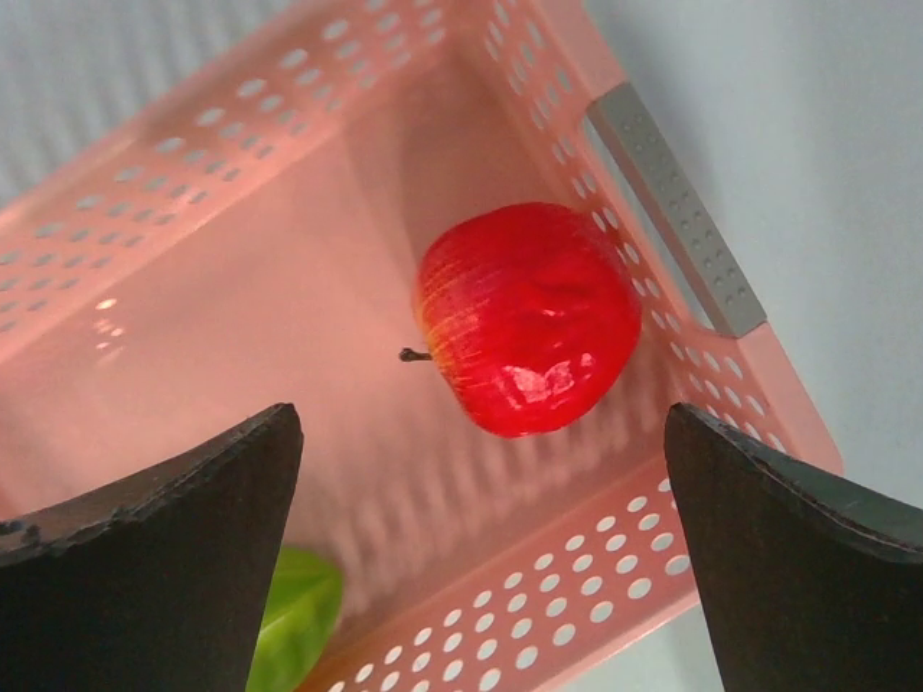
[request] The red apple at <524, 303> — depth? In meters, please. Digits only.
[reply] 0.184
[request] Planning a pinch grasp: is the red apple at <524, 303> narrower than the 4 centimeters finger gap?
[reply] no
